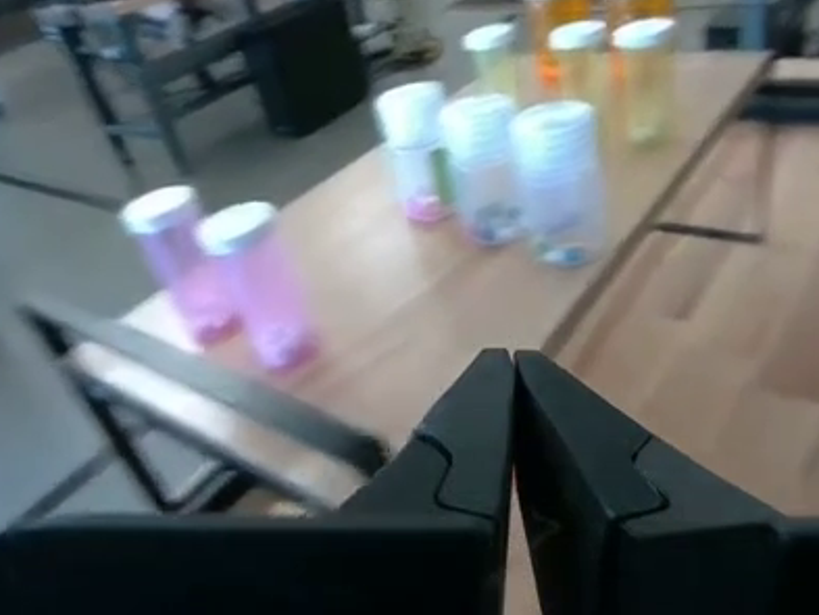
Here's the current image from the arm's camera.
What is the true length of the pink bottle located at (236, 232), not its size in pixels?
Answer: 64 millimetres.
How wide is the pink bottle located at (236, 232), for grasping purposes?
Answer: 23 millimetres.
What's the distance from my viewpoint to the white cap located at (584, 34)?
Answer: 349 millimetres.
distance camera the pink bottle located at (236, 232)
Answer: 231 millimetres.
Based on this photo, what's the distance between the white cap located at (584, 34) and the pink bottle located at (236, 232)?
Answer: 213 millimetres.
